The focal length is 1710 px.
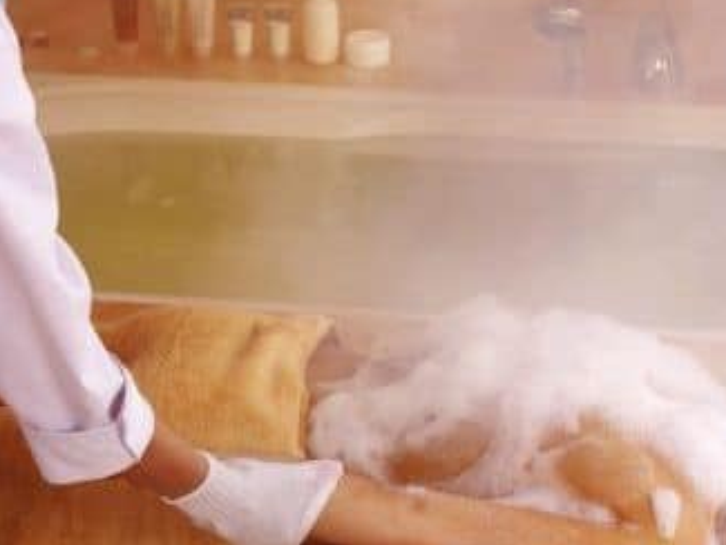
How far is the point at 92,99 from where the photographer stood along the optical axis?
320cm

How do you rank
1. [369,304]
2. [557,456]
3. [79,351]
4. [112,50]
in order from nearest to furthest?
1. [79,351]
2. [557,456]
3. [369,304]
4. [112,50]

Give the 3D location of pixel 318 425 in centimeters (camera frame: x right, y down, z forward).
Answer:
(-5, 17, 192)

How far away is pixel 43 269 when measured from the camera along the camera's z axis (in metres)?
1.32

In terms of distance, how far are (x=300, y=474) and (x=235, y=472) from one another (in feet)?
0.32

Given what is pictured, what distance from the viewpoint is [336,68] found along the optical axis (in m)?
3.22

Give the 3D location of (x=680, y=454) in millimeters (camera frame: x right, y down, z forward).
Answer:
(328, 189, 1769)

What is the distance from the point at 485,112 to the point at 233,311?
1073 mm

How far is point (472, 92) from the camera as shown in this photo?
314 centimetres

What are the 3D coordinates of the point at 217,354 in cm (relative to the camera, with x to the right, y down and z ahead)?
(-16, 9, 194)

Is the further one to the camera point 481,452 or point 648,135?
point 648,135

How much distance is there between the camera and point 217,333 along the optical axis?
1974 mm

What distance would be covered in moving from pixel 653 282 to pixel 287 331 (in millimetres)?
982

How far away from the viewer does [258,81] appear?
3187mm

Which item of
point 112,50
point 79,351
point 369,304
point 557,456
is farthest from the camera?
point 112,50

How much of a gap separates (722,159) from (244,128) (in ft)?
2.83

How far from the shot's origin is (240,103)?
315 cm

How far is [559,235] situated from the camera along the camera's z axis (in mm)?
2970

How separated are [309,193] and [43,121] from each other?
516 mm

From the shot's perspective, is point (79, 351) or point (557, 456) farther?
point (557, 456)

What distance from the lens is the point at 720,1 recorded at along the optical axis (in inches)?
123

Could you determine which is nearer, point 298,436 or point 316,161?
point 298,436

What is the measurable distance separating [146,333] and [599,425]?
540 millimetres
